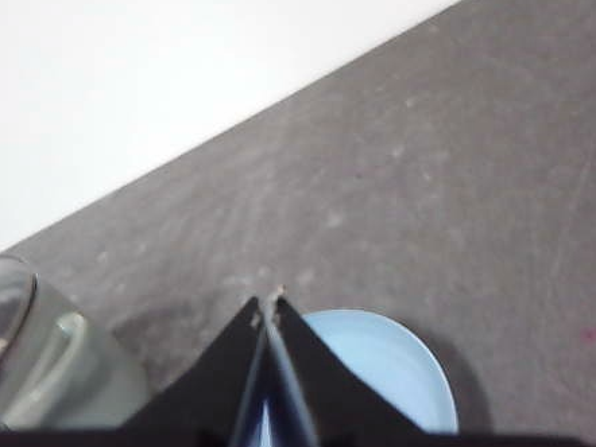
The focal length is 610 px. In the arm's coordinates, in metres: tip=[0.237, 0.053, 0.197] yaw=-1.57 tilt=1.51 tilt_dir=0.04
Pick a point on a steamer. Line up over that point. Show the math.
Steamer: at (88, 380)
Where the gripper would land: below the picture
Offset right in the picture ≈ -0.179 m
Offset up in the picture ≈ 0.168 m
Picture right, in the arm's axes = (cos(yaw), sin(yaw)) = (cos(-1.57), sin(-1.57)) = (0.001, -1.000)
Picture up, in the arm's axes = (-sin(yaw), cos(yaw)) = (1.000, 0.001)
Move = offset right * picture right + offset up * picture up = -0.179 * (0.001, -1.000) + 0.168 * (1.000, 0.001) = (0.168, 0.179) m
Goal = tip + move = (0.237, 0.053) + (0.168, 0.179) = (0.405, 0.232) m
Distance to move = sqrt(0.168^2 + 0.179^2) = 0.245 m
Lined up before moving (within 0.02 m)? 0.245 >= 0.02, so no
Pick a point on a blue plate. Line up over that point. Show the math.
Blue plate: at (391, 380)
Where the gripper would land: below the picture
Offset right in the picture ≈ -0.021 m
Offset up in the picture ≈ 0.155 m
Picture right, in the arm's axes = (cos(yaw), sin(yaw)) = (cos(-1.57), sin(-1.57)) = (0.001, -1.000)
Picture up, in the arm's axes = (-sin(yaw), cos(yaw)) = (1.000, 0.001)
Move = offset right * picture right + offset up * picture up = -0.021 * (0.001, -1.000) + 0.155 * (1.000, 0.001) = (0.155, 0.021) m
Goal = tip + move = (0.237, 0.053) + (0.155, 0.021) = (0.392, 0.074) m
Distance to move = sqrt(0.155^2 + 0.021^2) = 0.156 m
Lined up before moving (within 0.02 m)? 0.156 >= 0.02, so no
